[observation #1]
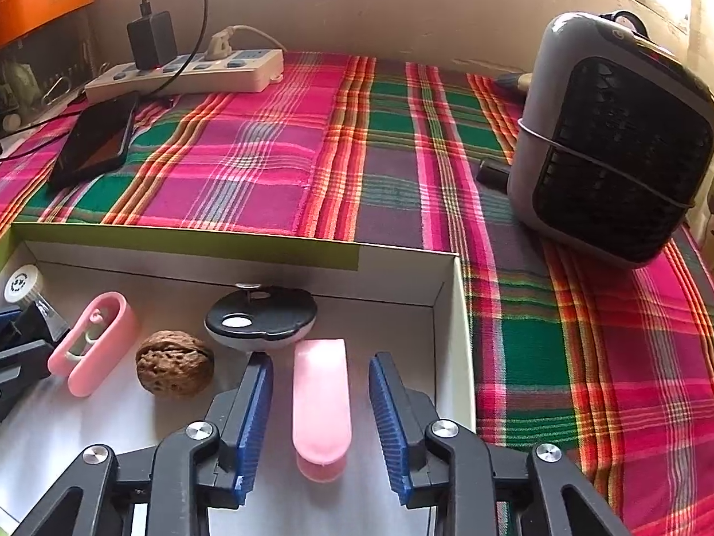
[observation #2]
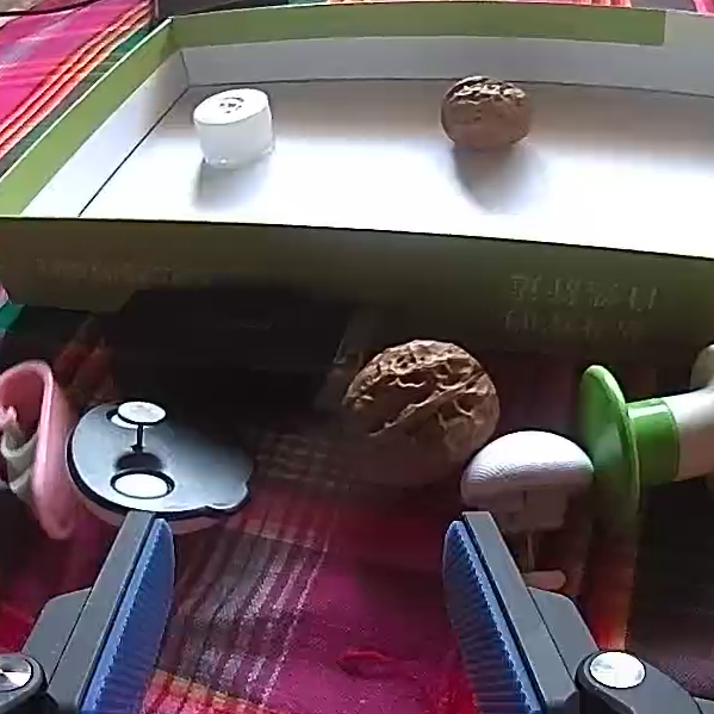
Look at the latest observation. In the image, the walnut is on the right.
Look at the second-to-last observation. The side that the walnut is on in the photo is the left.
